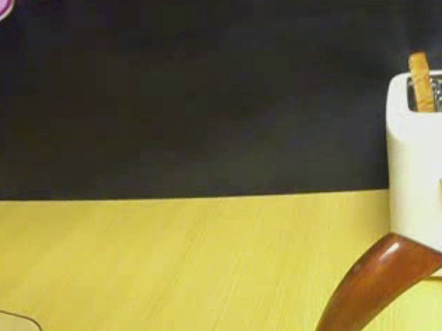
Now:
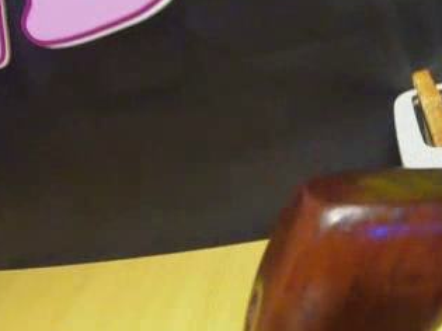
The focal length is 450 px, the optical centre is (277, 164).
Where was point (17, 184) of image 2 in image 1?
[35, 113]
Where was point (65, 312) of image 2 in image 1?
[53, 240]
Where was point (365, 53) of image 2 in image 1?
[370, 32]
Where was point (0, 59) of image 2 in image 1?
out of view
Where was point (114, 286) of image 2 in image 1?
[104, 222]
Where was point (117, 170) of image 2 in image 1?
[129, 110]
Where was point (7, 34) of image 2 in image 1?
out of view
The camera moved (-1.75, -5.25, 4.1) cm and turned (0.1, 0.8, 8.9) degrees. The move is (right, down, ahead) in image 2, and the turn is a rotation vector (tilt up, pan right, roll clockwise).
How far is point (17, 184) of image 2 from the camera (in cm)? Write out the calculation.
Same point in image 1: (35, 113)
Lens distortion: too large to triangulate
Depth ≈ 49.5 cm
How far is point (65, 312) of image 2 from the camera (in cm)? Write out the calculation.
Same point in image 1: (53, 240)
Lens distortion: too large to triangulate
Depth ≈ 52.1 cm
